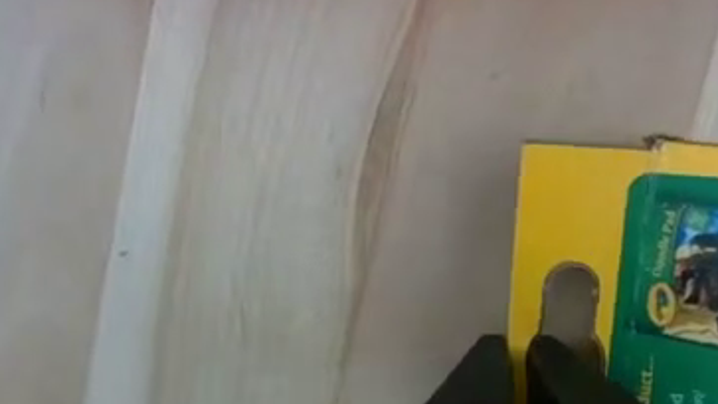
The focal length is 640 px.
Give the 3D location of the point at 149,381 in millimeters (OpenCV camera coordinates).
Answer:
(-38, 33, 120)

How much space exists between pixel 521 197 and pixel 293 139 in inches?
1.60

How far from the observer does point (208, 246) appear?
0.118 m

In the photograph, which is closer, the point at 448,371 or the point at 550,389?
the point at 550,389

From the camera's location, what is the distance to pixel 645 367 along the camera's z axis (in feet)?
0.298

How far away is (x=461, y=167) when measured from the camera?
0.107 m

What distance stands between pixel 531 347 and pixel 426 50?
2.03 inches

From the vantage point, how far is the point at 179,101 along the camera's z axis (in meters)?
0.119

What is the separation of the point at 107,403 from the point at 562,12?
0.347 ft

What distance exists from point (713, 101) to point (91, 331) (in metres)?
0.115

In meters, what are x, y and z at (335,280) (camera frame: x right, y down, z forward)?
(-0.004, 0.014, 0.112)

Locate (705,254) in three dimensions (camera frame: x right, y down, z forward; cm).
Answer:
(5.2, 0.8, 9.0)

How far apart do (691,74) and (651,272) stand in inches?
1.30

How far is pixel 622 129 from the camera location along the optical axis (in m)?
0.100

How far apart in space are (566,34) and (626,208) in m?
0.031

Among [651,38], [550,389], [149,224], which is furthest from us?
[149,224]

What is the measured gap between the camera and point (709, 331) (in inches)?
3.49

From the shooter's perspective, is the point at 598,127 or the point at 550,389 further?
the point at 598,127

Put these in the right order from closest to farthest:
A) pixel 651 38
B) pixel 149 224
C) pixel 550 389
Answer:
pixel 550 389 → pixel 651 38 → pixel 149 224

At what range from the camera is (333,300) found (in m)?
0.112

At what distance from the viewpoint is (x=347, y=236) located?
0.366ft

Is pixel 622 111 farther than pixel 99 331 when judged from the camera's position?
No

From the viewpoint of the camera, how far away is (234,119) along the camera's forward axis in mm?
116
